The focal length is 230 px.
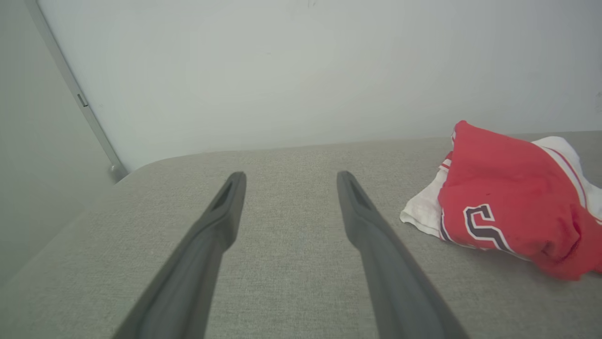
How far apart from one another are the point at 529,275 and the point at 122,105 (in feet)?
2.878

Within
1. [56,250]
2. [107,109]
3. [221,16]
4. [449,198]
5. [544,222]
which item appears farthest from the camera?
[107,109]

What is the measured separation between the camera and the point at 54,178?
0.552 metres

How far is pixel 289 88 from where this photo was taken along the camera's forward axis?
592 millimetres

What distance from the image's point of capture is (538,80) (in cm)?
54.0

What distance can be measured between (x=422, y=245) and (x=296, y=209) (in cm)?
14.1

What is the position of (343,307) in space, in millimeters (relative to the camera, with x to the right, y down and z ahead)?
(36, 119, 184)

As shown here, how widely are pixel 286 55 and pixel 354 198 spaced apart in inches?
21.25

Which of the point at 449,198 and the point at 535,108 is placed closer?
the point at 449,198

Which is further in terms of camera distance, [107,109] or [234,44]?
[107,109]

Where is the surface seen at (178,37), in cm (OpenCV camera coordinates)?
(-29.0, -29.8, 54.5)

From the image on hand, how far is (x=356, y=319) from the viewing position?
0.175 meters

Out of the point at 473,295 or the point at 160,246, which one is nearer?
the point at 473,295

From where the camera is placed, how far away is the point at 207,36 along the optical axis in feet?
1.775

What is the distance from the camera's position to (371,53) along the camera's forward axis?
54.0 cm

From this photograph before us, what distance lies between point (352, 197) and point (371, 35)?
54.7cm

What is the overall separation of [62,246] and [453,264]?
1.502 ft

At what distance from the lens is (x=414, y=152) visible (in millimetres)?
383

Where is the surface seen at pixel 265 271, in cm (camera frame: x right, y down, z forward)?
(-3.2, 10.5, 21.7)

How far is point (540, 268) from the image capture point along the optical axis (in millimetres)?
170

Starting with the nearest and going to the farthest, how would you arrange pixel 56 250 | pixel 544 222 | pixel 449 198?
pixel 544 222 < pixel 449 198 < pixel 56 250

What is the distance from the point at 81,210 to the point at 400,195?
809 millimetres

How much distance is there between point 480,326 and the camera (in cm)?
16.0
